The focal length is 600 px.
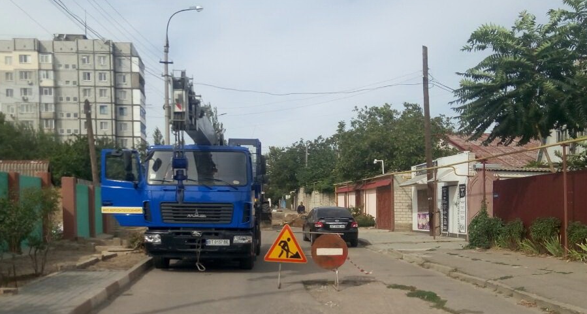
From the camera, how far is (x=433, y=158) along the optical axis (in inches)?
1498

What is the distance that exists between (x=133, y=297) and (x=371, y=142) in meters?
30.7

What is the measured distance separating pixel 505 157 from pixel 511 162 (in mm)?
335

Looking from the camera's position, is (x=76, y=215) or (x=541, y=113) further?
(x=76, y=215)

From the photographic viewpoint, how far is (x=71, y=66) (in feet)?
249

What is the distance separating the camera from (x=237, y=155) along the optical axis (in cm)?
1401

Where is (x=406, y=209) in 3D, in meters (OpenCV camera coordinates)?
(6.18, 2.91, 33.23)

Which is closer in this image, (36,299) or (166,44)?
(36,299)

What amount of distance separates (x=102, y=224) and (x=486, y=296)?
19256 millimetres

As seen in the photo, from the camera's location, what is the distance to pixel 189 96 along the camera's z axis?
12659 millimetres

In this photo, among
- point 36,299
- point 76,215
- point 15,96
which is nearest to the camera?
point 36,299

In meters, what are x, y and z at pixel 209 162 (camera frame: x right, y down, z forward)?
(-1.94, 0.14, 13.81)

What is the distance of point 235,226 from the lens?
1350 cm

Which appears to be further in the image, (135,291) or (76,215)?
(76,215)

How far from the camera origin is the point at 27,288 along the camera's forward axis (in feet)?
32.0

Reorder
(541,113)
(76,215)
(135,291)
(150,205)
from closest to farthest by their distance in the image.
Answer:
1. (135,291)
2. (150,205)
3. (541,113)
4. (76,215)

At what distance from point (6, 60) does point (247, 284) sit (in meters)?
72.1

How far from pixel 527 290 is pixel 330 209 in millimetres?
12662

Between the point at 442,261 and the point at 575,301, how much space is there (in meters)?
6.61

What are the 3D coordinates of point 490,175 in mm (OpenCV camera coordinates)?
(7101, 662, 22027)

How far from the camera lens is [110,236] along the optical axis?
24883mm

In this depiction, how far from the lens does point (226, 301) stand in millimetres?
10073

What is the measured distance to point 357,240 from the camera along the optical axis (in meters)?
23.9
